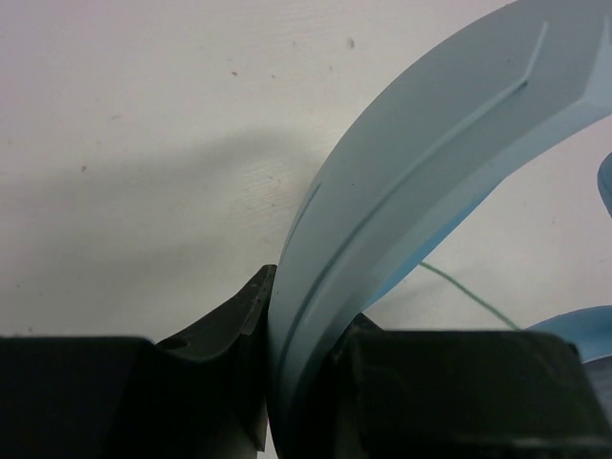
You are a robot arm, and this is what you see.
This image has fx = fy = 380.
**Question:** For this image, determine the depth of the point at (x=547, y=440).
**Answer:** 2.8 centimetres

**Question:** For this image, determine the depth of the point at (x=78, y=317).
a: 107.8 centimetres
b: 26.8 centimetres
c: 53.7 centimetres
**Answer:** b

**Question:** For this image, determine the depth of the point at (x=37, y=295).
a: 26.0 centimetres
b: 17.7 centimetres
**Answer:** a

